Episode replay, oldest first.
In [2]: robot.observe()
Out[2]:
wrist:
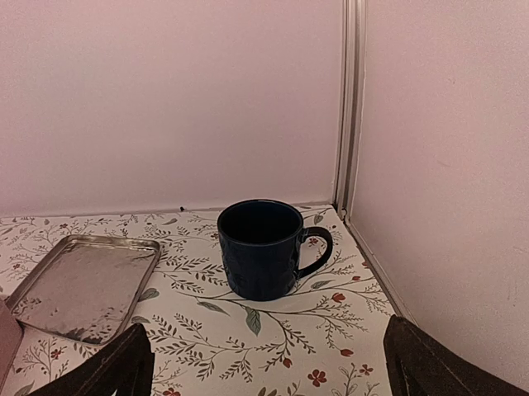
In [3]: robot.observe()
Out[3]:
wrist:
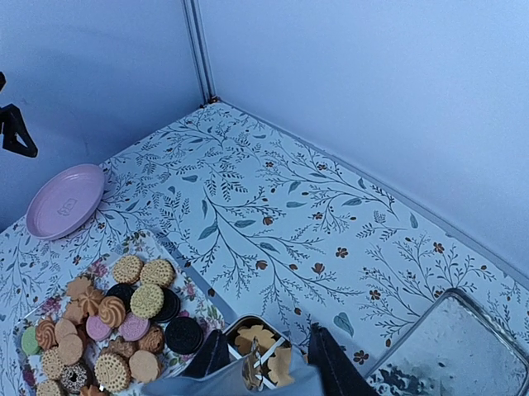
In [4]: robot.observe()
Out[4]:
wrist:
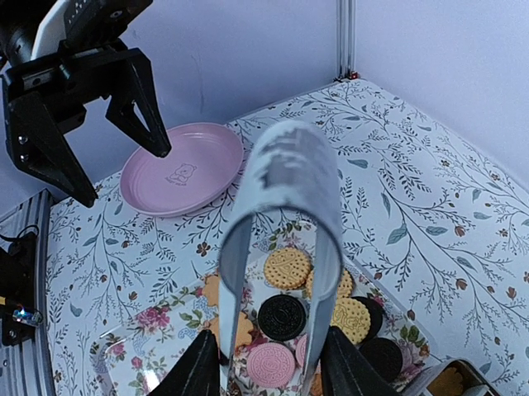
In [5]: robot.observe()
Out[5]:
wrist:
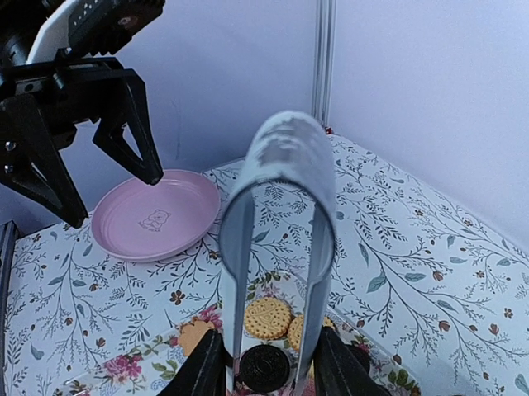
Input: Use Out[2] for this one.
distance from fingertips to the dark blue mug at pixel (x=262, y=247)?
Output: 15.9 centimetres
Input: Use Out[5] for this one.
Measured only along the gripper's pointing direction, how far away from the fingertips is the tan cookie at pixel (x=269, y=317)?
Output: 12.5 centimetres
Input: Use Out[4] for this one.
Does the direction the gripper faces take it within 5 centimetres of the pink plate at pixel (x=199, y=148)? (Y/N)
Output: N
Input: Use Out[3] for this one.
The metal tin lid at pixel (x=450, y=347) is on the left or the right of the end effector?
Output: right
